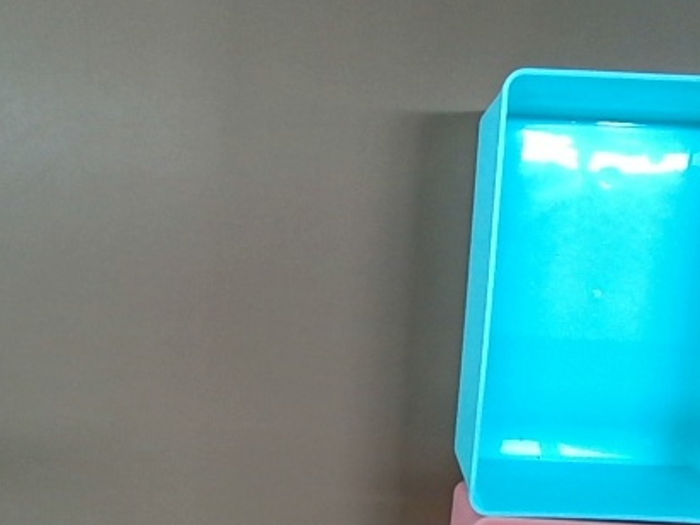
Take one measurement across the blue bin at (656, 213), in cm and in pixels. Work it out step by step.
Actual size ≈ 31.6 cm
Opposite edges: (632, 518), (666, 76)
Size in pixels = √((666 - 632)² + (518 - 76)²) = 443 px
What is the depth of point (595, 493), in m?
0.52
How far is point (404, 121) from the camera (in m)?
0.55
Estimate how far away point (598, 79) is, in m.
0.44
